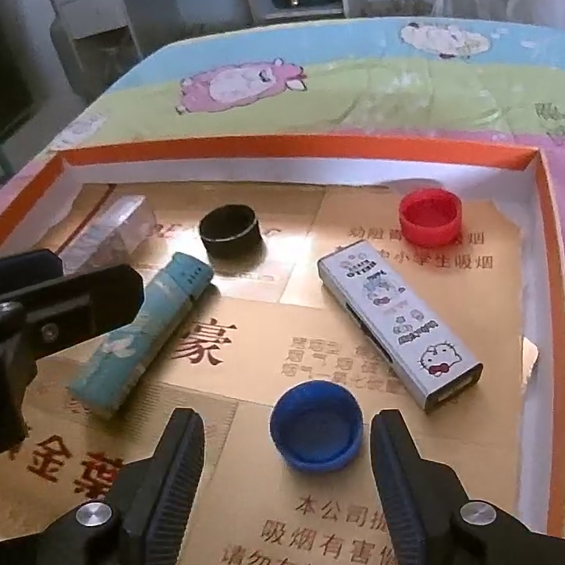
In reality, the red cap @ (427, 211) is 1.2 inches wide.
